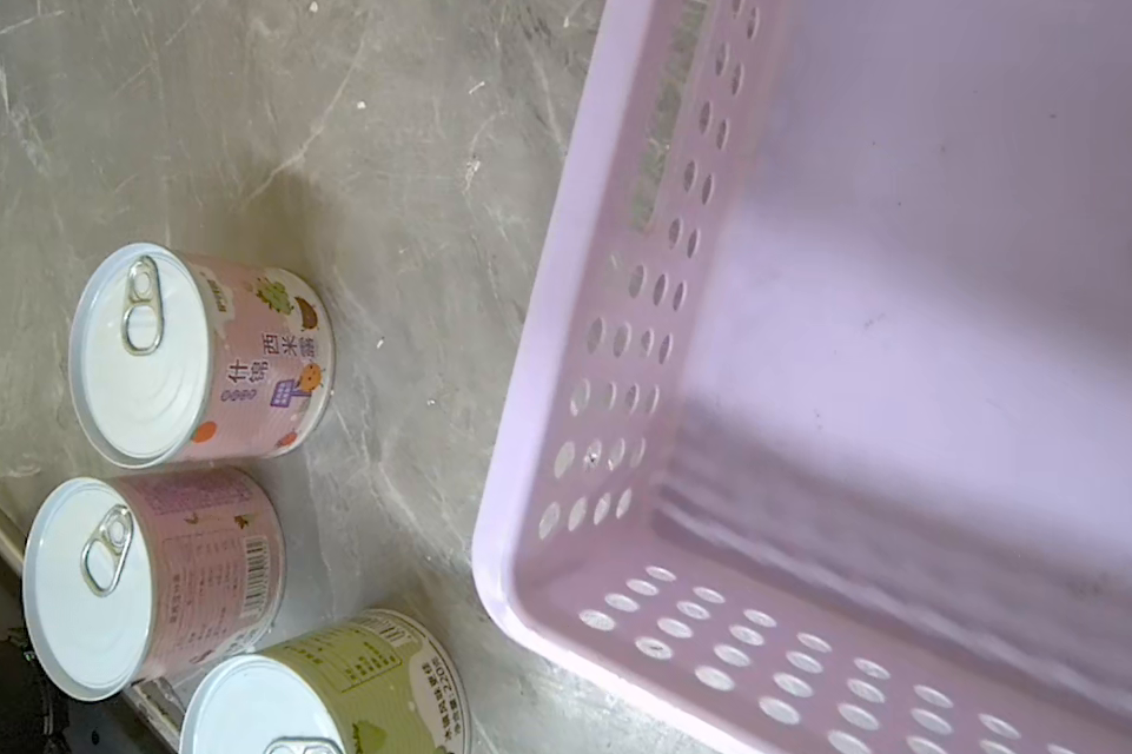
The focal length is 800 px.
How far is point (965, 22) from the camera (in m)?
0.220
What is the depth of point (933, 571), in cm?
21.8
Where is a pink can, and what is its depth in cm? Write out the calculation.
Location: (266, 370)
Opposite edges: (71, 357), (335, 357)
Size in pixels = 335 - 71 = 264 px
True size ≈ 9.8 cm
Distance from the camera = focal length * true size / size in pixels = 800 * 9.8 / 264 = 29.7 cm
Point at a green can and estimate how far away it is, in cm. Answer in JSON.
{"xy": [377, 726], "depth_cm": 24.6}
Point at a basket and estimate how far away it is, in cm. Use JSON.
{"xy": [586, 260], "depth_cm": 18.4}
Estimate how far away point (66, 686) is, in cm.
29.1
